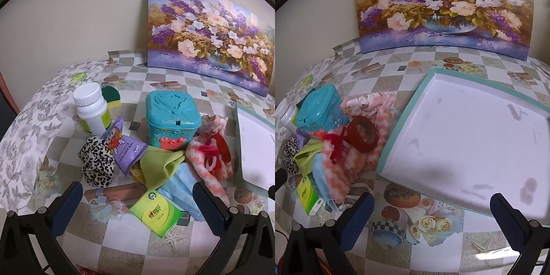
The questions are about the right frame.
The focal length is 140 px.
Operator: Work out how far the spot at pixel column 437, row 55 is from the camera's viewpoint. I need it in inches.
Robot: Relative to the camera, the spot at pixel column 437, row 55 sits at a depth of 13.4in.
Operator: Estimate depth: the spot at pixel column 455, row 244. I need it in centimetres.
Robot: In this image, the depth of the spot at pixel column 455, row 244 is roughly 13.4cm.
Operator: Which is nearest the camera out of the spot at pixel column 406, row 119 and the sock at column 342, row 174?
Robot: Depth-wise, of the spot at pixel column 406, row 119 and the sock at column 342, row 174, the nearer is the sock at column 342, row 174.
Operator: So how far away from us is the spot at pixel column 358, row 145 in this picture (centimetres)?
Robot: The spot at pixel column 358, row 145 sits 18.8cm from the camera.
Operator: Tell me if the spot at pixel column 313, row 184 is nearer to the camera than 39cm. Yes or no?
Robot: yes
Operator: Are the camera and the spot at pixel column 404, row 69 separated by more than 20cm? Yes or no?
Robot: yes
